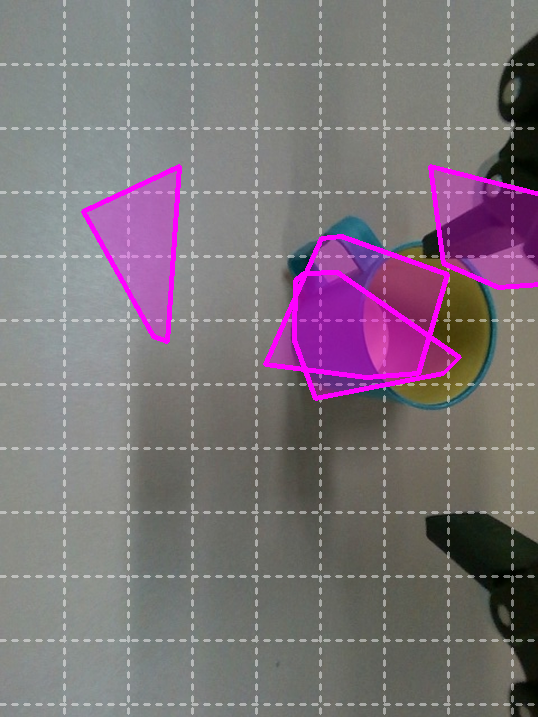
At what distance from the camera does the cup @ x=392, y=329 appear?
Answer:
12.0 inches
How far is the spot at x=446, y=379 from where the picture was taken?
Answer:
9.6 inches
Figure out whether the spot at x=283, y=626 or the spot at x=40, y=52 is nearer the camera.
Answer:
The spot at x=40, y=52
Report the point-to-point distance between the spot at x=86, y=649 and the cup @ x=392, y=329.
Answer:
10.9 inches
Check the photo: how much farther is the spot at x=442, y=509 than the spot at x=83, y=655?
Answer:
3.2 inches
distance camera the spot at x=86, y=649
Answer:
10.0 inches
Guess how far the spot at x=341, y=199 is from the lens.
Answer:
12.0 inches
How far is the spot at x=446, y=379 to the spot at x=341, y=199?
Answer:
5.8 inches
